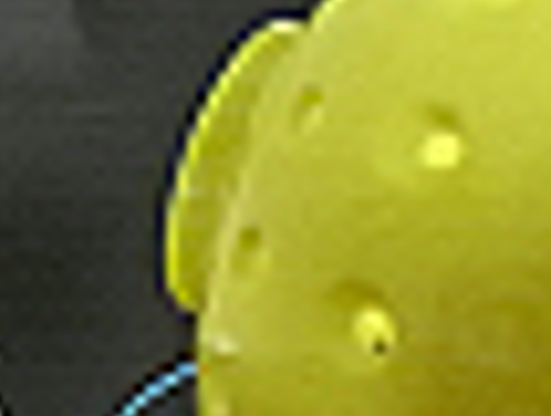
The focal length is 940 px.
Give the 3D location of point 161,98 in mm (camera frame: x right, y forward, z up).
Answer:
(-57, 464, 54)

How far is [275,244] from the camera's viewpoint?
123 millimetres

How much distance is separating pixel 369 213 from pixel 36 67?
359mm

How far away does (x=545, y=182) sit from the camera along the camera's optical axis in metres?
0.101

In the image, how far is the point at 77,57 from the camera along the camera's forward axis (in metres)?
0.452

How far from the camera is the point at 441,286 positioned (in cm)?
10.6

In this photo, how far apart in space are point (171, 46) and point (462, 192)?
1.261ft

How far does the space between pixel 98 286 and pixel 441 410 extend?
335 mm

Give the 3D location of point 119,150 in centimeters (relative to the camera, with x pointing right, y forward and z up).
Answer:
(-7.5, 44.9, 2.8)

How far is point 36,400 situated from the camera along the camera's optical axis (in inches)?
15.83

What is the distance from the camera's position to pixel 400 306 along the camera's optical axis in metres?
0.110

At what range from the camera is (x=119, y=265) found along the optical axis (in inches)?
17.08

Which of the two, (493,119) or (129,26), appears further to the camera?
(129,26)

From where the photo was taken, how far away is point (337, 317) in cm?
11.5

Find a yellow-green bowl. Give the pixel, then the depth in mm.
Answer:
(504, 202), 103 mm
